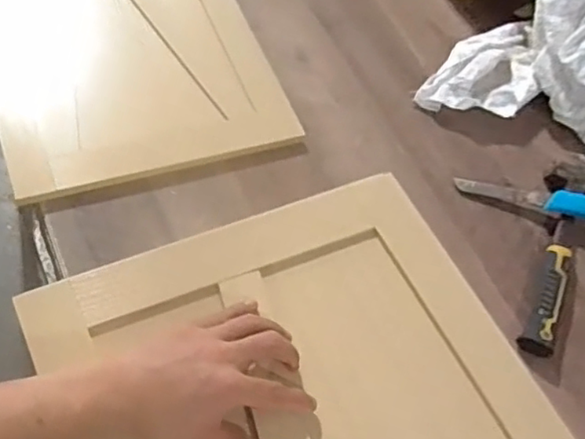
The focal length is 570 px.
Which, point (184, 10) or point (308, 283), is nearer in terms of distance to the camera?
point (308, 283)

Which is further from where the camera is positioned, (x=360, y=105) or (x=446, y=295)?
(x=360, y=105)

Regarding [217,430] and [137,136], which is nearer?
[217,430]

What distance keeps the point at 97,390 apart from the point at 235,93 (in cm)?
52.0

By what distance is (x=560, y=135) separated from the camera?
95.7 cm

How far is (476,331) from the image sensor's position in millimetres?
557

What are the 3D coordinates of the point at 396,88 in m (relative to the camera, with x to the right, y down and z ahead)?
(0.135, -0.183, 0.911)

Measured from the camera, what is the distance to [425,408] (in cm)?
50.7

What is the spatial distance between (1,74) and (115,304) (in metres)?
0.415

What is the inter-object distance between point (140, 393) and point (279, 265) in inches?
7.52

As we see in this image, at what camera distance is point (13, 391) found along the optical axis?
34.3 cm

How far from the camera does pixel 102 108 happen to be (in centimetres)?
73.9

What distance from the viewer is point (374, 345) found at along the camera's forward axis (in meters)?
0.523

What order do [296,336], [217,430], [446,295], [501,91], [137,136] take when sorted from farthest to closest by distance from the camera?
1. [501,91]
2. [137,136]
3. [446,295]
4. [296,336]
5. [217,430]

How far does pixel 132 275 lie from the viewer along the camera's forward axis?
0.499 m

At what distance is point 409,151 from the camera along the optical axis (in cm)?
86.3

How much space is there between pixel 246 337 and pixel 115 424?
11.9 centimetres

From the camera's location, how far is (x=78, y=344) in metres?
0.439

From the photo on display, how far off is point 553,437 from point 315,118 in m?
0.477

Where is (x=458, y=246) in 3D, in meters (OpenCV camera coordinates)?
(0.196, 0.038, 0.797)

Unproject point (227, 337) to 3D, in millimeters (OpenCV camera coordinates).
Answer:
(-50, 89, 431)

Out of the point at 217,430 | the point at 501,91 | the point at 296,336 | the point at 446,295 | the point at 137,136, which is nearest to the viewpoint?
the point at 217,430

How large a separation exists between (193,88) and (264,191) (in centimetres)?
18.1
